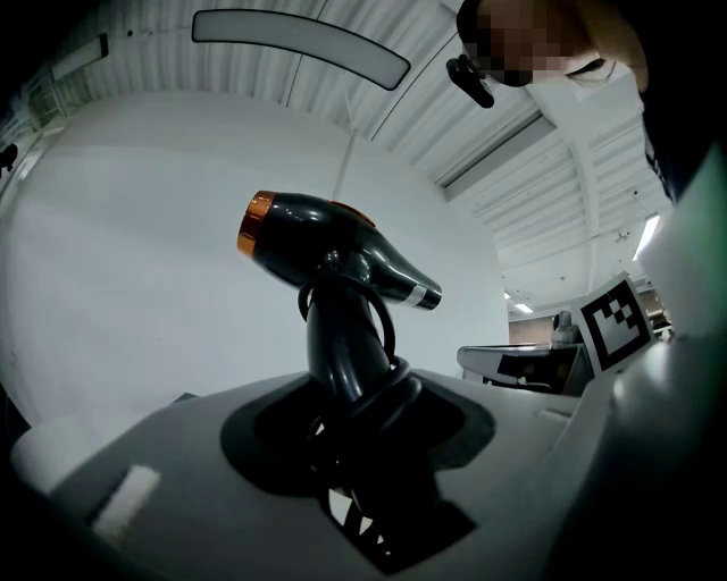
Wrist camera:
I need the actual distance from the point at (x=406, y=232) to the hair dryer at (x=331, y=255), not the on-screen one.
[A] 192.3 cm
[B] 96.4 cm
[B] 96.4 cm
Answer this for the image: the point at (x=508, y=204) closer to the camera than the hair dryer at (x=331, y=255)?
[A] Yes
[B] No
[B] No
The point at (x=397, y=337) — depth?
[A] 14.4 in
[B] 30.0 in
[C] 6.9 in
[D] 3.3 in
[B] 30.0 in
